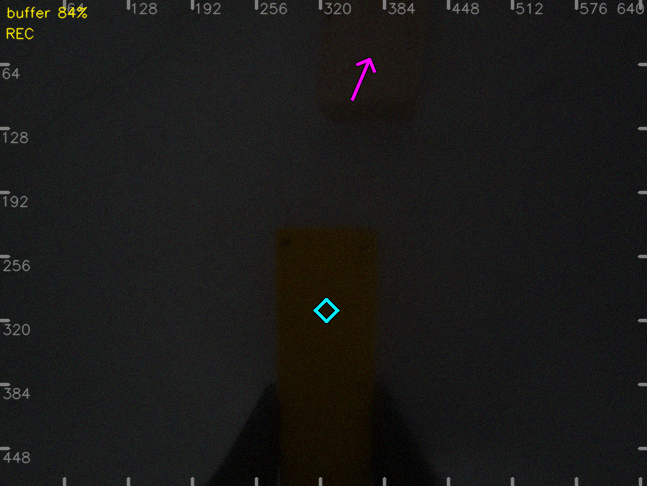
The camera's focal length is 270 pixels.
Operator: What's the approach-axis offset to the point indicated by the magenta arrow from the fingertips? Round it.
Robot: around 2 centimetres
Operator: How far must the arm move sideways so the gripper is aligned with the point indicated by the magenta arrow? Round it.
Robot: right 1 centimetre
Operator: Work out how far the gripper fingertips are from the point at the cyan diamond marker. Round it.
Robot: around 4 centimetres
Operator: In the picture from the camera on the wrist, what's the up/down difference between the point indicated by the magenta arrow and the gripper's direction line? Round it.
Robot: up 10 centimetres
